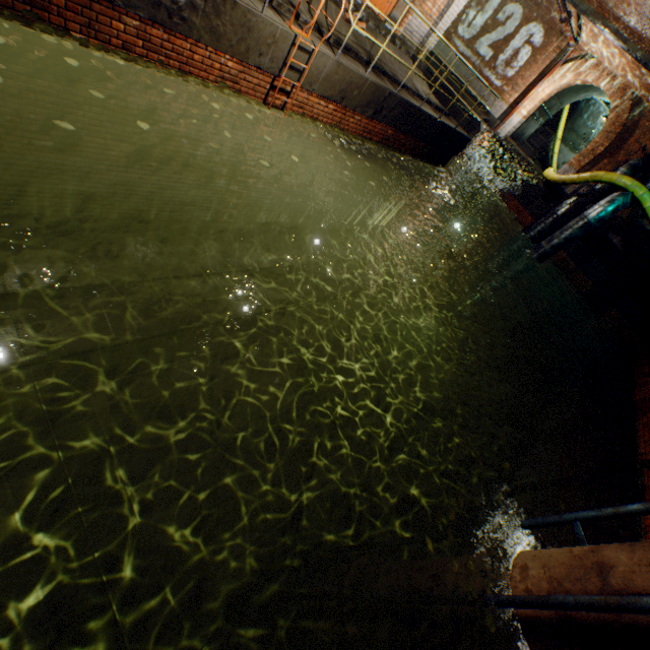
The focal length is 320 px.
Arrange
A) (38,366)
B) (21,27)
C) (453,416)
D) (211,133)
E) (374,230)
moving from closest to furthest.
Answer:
(21,27) < (38,366) < (211,133) < (453,416) < (374,230)

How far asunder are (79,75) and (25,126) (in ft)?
3.52

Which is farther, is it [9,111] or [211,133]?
[211,133]

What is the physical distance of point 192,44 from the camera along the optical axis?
4.80m

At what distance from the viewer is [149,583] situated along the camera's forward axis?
4.73 metres

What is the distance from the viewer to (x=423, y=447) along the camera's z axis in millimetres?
9195

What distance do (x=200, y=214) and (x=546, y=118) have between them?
22109mm

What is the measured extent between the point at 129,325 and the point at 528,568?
7.12 metres

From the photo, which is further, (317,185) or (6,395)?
(317,185)

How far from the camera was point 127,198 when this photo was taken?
6.39 m

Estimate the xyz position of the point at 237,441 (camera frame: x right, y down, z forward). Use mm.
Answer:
(-1811, 2397, 6699)

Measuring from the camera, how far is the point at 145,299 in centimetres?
685

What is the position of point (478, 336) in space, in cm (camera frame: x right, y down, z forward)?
(723, 55, 1527)

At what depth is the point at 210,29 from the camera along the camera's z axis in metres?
4.71

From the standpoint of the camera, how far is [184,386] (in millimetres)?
6684

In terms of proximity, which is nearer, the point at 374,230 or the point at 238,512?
the point at 238,512

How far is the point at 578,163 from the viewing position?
49.1 ft

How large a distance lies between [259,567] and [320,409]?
3.38m

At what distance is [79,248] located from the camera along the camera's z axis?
622cm

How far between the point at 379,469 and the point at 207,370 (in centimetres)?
481

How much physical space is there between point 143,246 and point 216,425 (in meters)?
4.14

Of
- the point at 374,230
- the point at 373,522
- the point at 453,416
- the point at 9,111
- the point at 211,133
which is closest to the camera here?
the point at 9,111

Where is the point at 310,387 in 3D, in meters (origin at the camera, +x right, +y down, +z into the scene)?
(-0.37, 1.59, 8.27)
